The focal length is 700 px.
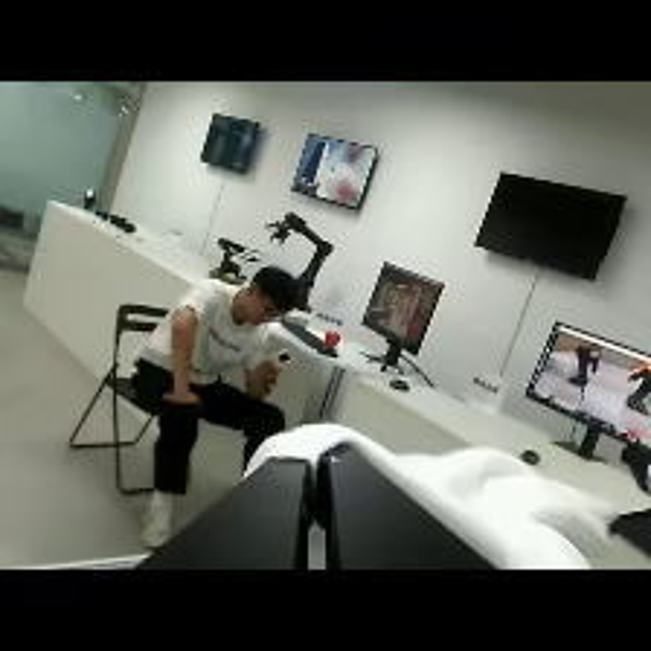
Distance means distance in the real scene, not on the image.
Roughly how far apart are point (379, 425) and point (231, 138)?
325.7 centimetres

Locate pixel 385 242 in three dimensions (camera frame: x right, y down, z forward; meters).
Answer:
(0.492, -0.587, 4.280)

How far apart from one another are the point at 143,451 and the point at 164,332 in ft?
3.260

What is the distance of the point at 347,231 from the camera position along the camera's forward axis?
448.6 cm

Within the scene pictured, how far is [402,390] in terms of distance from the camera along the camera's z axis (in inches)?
117.81

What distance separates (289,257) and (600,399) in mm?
2455

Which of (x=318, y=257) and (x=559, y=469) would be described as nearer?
(x=559, y=469)

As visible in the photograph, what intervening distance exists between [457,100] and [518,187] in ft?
2.465

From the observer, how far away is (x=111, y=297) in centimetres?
442.0

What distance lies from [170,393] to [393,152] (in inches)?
90.42

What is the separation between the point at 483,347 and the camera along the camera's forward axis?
148.13 inches

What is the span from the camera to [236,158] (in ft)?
17.198

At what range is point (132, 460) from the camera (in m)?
3.626

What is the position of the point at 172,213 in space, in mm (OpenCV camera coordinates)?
(-1092, -1031, 5762)

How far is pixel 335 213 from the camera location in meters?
4.576

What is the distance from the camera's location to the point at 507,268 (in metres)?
3.726

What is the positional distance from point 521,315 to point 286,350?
51.65 inches

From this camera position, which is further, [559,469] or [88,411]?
[88,411]

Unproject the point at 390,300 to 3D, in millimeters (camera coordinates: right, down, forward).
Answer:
(420, -183, 3408)

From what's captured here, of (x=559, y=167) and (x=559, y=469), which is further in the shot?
(x=559, y=167)

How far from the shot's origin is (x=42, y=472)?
3.189 meters
